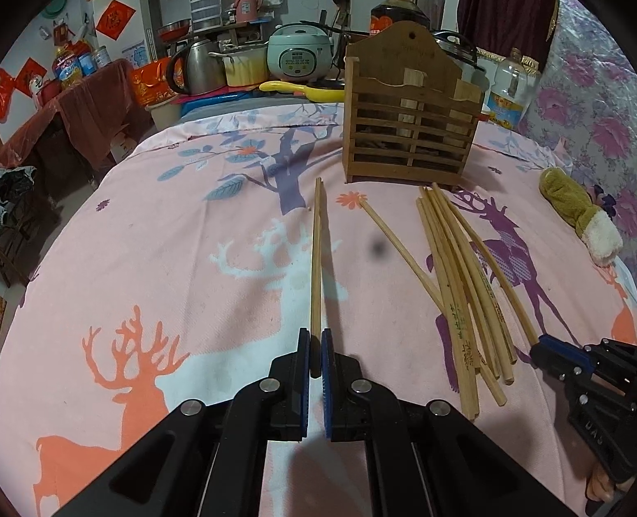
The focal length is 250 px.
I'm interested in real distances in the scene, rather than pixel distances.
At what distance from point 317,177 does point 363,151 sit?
5.9 cm

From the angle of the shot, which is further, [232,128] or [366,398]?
[232,128]

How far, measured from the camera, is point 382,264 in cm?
19.1

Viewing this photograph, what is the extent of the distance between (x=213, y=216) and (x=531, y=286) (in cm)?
31.4

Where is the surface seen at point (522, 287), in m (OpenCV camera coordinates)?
(0.190, 0.023, 0.178)

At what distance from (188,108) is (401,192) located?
0.836m

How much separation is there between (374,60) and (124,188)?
371mm

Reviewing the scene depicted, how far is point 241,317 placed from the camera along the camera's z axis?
0.518 ft

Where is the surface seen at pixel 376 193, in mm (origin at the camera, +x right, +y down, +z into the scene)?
(61, -69, 256)

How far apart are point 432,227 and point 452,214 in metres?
0.040

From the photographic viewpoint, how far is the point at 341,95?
492mm

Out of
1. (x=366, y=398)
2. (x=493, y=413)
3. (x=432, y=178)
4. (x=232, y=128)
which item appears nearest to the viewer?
(x=366, y=398)

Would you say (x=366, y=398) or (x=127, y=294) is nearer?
(x=366, y=398)

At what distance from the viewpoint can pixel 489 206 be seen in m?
0.250

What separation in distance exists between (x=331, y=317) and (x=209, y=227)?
0.449 ft

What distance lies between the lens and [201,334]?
147 millimetres

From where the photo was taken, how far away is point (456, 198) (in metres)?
0.263

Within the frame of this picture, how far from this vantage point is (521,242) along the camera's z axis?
213mm

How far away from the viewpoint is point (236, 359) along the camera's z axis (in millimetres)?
138

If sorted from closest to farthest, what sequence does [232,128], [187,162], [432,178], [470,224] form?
[470,224] < [432,178] < [187,162] < [232,128]

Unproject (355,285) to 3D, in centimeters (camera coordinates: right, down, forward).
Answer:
(2.6, 1.9, 17.8)

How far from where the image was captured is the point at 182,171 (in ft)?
0.955

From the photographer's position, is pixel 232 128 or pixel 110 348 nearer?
pixel 110 348
